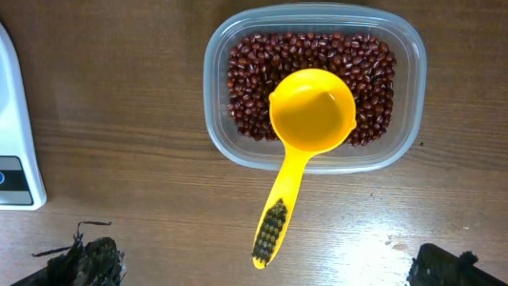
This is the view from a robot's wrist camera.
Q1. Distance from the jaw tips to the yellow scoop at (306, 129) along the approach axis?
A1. It's 147 millimetres.

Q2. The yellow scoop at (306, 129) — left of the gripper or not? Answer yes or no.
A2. no

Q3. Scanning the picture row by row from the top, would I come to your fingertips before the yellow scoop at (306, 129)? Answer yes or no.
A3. No.

